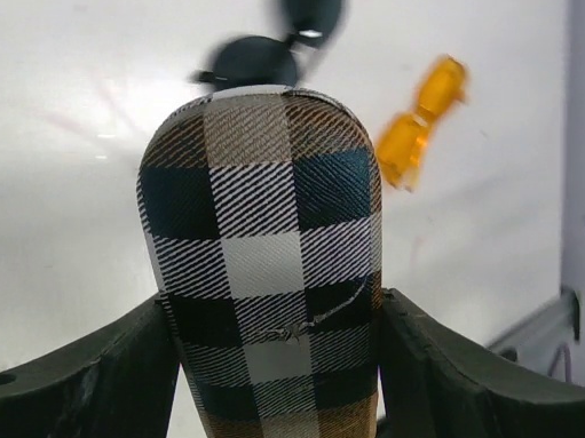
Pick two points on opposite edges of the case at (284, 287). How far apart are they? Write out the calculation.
Real size ≈ 5.9 cm
Edge pixels: (158, 287), (380, 287)
Apparent size = 380 − 158 = 222 px
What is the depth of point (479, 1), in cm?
46.1
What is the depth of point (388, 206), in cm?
41.0
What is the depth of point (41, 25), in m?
0.224
